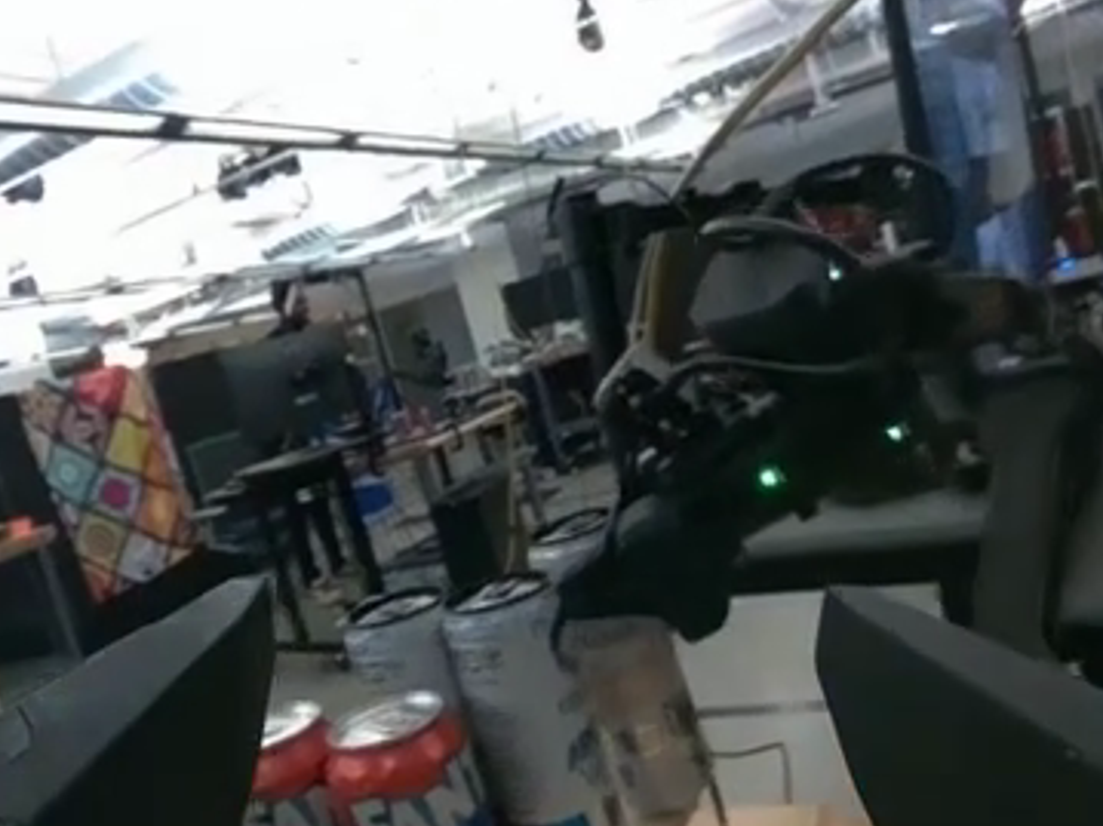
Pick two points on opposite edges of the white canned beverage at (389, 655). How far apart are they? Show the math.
Real size ≈ 4.5 cm
Endpoints: (351, 662), (442, 647)
Size in pixels = √((442 − 351)² + (662 − 647)²) = 92 px
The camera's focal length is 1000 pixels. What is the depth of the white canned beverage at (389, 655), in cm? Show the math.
Distance from the camera = focal length × real size / size in pixels = 1000 × 4.5 / 92 = 48.9 cm
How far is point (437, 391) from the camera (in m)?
5.112
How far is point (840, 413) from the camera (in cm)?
44.4
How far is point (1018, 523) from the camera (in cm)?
55.7
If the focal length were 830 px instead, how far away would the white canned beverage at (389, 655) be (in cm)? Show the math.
Distance from the camera = focal length × real size / size in pixels = 830 × 4.5 / 92 = 40.6 cm
